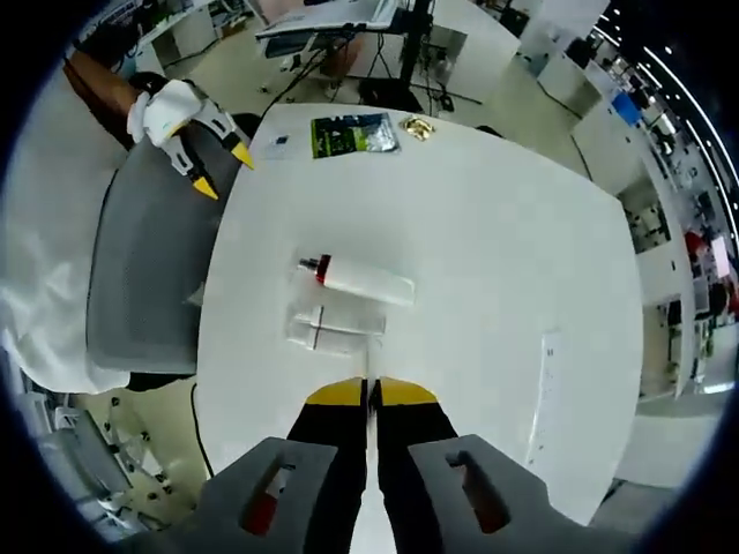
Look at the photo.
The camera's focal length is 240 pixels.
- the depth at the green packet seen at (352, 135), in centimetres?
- 40.2 cm.
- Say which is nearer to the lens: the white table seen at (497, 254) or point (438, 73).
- The white table seen at (497, 254).
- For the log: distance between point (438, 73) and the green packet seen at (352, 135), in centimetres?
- 178.4 cm.
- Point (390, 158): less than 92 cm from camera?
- Yep.
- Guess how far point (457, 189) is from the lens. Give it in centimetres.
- 39.9 cm.
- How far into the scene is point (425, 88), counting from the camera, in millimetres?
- 1506 mm.
